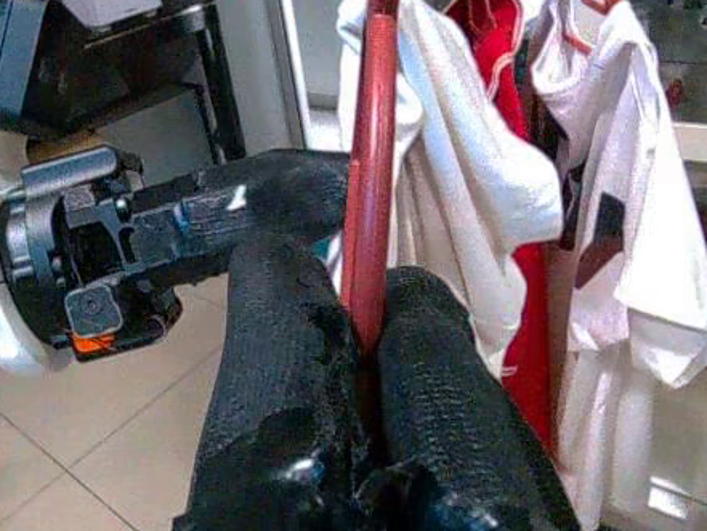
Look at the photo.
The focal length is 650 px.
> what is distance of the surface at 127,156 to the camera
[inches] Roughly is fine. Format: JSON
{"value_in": 8}
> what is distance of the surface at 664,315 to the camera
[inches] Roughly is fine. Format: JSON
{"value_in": 20}
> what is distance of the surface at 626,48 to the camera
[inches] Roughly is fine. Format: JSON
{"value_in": 21}
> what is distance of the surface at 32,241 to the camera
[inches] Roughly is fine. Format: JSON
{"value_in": 7}
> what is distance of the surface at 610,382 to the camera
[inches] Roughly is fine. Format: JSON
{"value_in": 25}
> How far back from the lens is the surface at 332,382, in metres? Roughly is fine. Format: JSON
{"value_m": 0.06}
